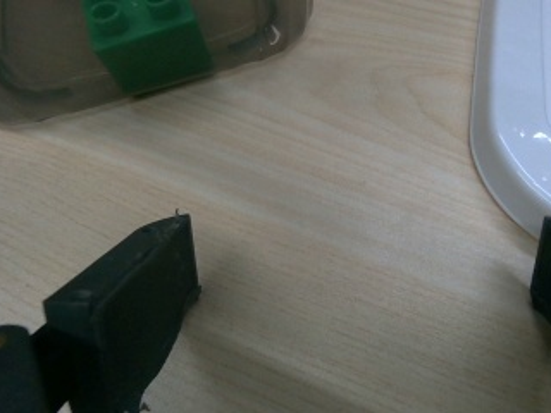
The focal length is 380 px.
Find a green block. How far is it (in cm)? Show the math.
Location: (147, 38)
Edge pixels: (93, 51), (197, 25)
Apparent span = sqrt((197 - 93)^2 + (51 - 25)^2) = 107 px
Actual span ≈ 3.1 cm
Depth = focal length * actual span / apparent span = 380 * 3.1 / 107 = 11.0 cm
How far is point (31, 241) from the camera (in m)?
0.105
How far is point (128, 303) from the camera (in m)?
0.060
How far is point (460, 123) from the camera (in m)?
0.124
